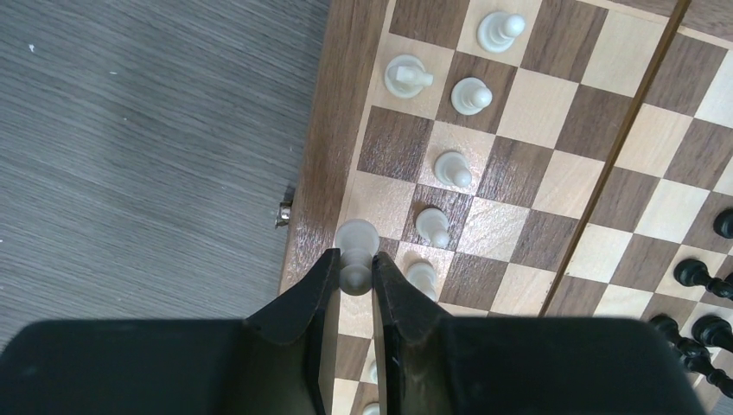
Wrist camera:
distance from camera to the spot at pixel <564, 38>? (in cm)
The spot at pixel <564, 38> sits about 16 centimeters away.

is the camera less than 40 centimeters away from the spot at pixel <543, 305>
Yes.

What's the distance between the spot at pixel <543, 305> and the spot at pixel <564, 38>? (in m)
Roughly 0.14 meters in a straight line.

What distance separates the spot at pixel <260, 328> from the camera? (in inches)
Maybe 3 inches.

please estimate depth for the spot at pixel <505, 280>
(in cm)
I'd estimate 20 centimeters.

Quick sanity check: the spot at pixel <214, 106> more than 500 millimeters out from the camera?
No.

